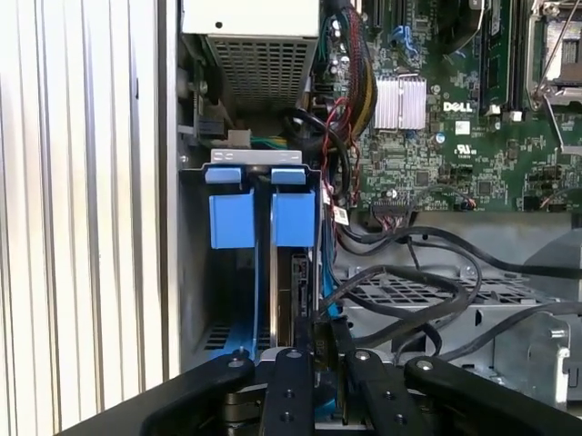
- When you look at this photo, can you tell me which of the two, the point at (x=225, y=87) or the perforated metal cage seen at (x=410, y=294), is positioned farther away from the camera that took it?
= perforated metal cage seen at (x=410, y=294)
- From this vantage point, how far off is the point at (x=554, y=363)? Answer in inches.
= 7.4
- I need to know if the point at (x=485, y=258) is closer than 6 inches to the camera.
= No.
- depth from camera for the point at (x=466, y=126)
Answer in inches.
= 12.4
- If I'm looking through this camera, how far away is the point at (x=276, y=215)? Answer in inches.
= 7.0
